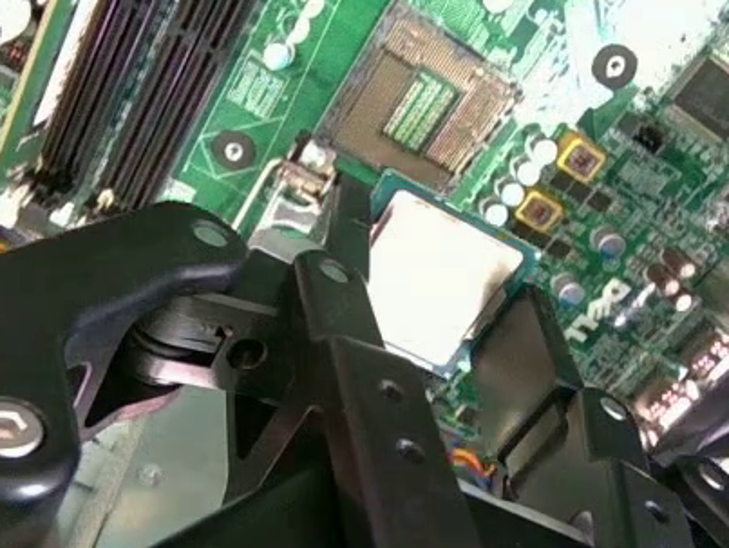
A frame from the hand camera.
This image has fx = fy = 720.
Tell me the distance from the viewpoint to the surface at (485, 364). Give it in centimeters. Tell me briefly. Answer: The depth is 15.3 centimetres.
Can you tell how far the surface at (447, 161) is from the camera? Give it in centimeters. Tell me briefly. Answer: About 20.4 centimetres from the camera.
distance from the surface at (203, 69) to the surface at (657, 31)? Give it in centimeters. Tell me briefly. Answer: 11.9 centimetres
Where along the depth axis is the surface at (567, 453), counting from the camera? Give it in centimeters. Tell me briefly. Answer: That's 11.3 centimetres.
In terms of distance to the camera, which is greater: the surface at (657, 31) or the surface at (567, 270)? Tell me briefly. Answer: The surface at (567, 270) is deeper.
